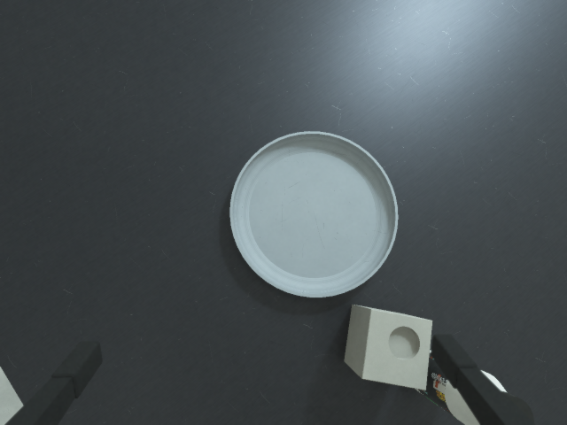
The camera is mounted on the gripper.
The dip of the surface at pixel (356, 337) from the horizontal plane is 90 deg.
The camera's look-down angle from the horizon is 79 deg.
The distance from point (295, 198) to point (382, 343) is 17.7 centimetres.
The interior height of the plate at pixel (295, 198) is 1.4 centimetres.
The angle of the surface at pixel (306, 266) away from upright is 90 deg.
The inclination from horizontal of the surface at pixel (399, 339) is 0 deg.
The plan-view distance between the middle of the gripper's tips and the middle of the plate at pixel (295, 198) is 11.1 centimetres.
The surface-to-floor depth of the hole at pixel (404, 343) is 0.7 centimetres.
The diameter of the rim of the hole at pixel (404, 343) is 2.9 centimetres.
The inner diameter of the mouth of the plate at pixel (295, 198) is 18.1 centimetres.
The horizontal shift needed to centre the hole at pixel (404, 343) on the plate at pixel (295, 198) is 14.9 centimetres.
